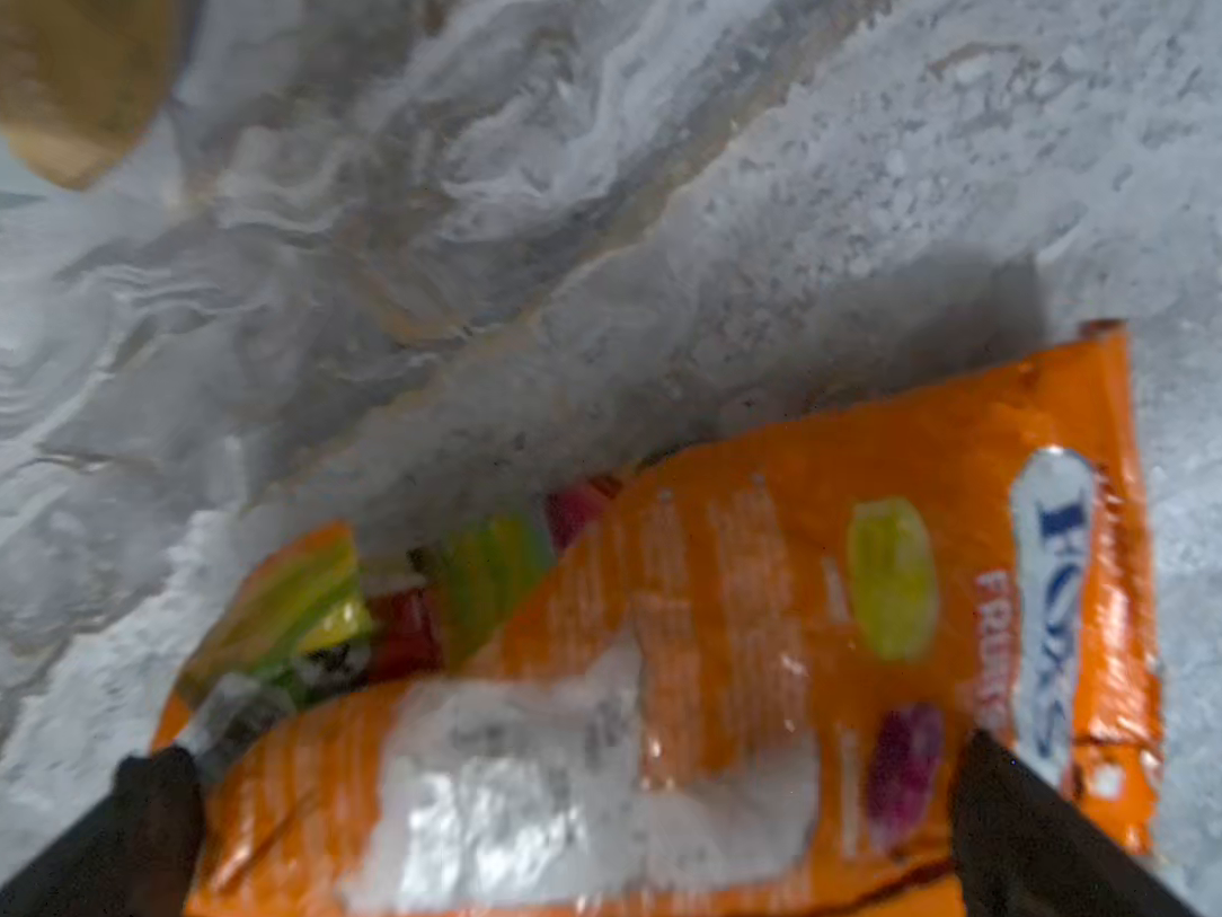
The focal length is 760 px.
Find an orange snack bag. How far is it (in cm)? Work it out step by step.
Pixel: (565, 844)
Edge pixels: (193, 894), (1151, 608)
Span in pixels = √((1151 - 193)² + (894 - 608)²) = 1000 px
Real span ≈ 12.2 cm
Distance from the camera = focal length × real span / span in pixels = 760 × 12.2 / 1000 = 9.3 cm
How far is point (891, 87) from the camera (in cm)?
12.0
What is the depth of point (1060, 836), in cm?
7.6
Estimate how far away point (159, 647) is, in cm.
14.8
